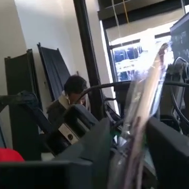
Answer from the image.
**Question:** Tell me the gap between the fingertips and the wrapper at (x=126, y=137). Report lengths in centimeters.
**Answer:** 1.4cm away.

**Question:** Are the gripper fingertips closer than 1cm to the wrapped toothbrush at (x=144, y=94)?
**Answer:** nope

